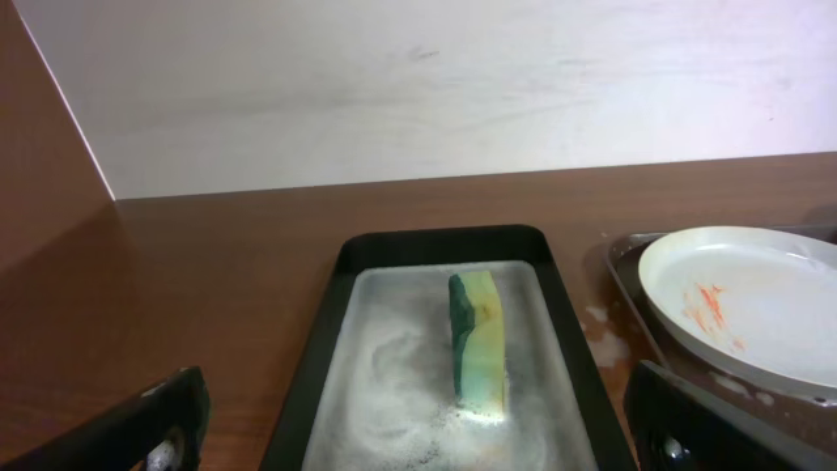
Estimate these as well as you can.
With respect to the gripper tips, the lateral displacement of the smeared plate at (739,281) is 27 cm to the right.
Depth-wise, along the approach, the smeared plate at (739,281) lies in front of the fingers by 23 cm.
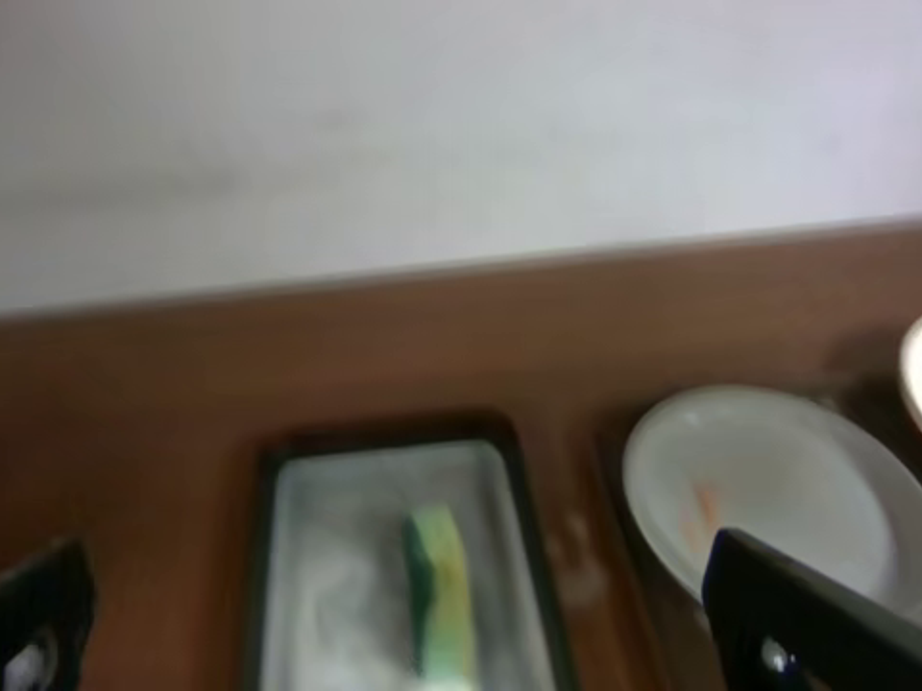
With respect to the gripper tips, the lateral displacement of the sponge at (442,615) is 2 cm to the right.
Depth-wise, along the approach, the sponge at (442,615) lies in front of the fingers by 17 cm.
